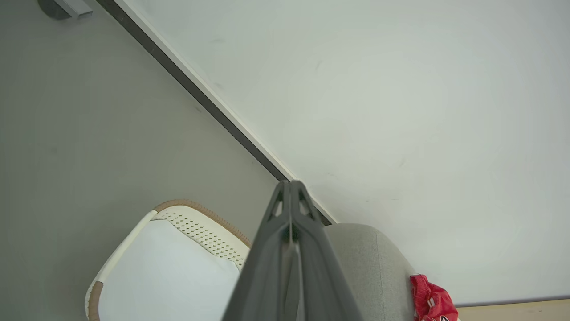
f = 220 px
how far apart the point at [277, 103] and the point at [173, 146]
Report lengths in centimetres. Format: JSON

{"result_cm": 32.2}

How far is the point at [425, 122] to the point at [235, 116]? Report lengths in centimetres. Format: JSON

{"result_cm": 58.0}

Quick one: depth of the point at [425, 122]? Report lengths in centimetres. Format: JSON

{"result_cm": 61.8}

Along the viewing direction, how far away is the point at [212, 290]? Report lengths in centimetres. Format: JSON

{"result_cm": 46.8}

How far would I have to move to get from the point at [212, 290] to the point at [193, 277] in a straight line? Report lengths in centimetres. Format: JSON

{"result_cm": 5.0}

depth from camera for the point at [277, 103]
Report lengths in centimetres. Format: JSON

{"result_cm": 66.7}

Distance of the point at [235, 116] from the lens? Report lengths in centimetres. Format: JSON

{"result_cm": 72.2}

